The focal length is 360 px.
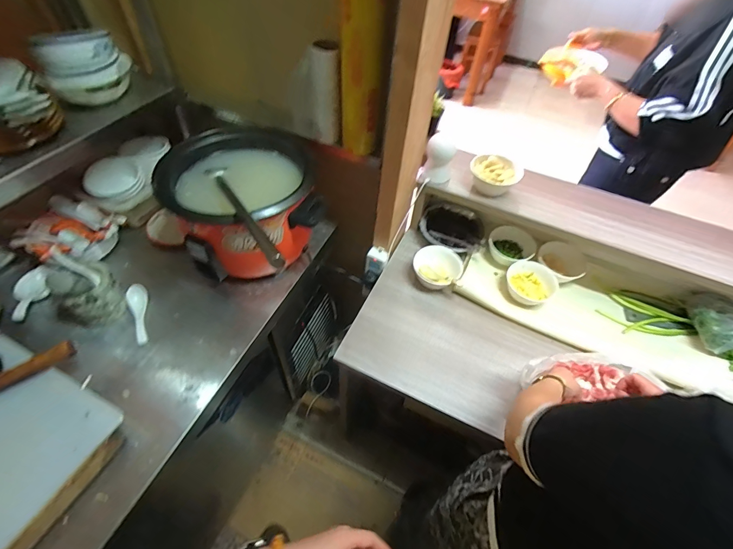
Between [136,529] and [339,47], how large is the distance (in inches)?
39.94

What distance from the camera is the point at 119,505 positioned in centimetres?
59.7

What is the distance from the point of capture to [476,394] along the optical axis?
0.765m

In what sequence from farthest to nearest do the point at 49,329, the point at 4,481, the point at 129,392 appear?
the point at 49,329
the point at 129,392
the point at 4,481

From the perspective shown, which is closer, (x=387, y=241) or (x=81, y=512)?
(x=81, y=512)

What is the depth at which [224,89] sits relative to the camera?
981 mm

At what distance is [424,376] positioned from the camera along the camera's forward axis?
31.33 inches

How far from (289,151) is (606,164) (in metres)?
1.075

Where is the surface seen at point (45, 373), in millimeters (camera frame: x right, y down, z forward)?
(-579, 179, 647)

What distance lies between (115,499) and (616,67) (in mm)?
1837

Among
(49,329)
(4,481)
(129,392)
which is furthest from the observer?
(49,329)

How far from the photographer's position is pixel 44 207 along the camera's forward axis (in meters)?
0.842

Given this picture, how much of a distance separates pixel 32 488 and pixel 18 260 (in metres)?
0.559

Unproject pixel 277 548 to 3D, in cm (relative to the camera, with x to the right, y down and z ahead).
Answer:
(-9.7, 30.0, 39.2)

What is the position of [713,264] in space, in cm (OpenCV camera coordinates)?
(76.3, -2.2, 78.8)

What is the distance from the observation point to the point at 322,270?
1074 mm

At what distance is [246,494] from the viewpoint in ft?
4.208

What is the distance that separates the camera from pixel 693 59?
2.893 feet

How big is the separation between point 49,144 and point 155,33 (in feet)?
1.063

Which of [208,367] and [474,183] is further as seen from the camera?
[474,183]

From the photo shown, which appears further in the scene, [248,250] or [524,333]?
[524,333]

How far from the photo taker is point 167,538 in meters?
0.801

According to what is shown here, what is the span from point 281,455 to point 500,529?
104.0 cm
